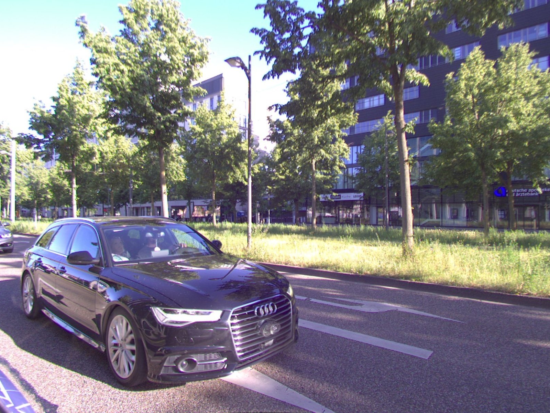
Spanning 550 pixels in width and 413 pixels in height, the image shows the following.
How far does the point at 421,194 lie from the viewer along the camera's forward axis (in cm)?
4563

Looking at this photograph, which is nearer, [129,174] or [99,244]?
[99,244]

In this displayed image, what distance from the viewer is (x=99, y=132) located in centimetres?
2037

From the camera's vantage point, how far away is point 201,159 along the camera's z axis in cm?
3000

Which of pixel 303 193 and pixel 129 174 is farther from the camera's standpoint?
pixel 129 174

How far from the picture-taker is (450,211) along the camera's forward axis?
40853 millimetres

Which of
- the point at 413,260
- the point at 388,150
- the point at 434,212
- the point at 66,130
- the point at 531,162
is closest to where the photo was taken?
the point at 413,260

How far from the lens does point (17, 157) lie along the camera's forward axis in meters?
32.6

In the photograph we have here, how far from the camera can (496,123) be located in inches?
609

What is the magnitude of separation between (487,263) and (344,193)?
41.7 meters

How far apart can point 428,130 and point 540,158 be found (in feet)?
54.1

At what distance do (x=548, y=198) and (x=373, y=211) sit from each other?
1827 cm

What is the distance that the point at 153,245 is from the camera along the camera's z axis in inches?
202

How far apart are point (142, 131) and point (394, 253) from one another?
1097 cm

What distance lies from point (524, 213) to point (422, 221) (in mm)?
11361

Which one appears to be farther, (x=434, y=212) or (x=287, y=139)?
(x=434, y=212)

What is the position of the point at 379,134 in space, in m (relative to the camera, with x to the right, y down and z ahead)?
(9.81, -6.60, 32.43)

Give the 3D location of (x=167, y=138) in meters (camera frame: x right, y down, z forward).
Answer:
(-4.63, -2.83, 14.60)

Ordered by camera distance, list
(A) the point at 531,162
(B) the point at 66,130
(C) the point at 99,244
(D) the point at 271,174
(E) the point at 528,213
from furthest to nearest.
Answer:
1. (E) the point at 528,213
2. (D) the point at 271,174
3. (A) the point at 531,162
4. (B) the point at 66,130
5. (C) the point at 99,244

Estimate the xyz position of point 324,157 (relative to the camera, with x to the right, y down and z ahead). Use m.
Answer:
(3.30, -3.19, 23.02)

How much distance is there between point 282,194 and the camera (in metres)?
38.1

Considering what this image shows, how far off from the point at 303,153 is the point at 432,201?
28268 millimetres

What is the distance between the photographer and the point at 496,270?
21.9 ft
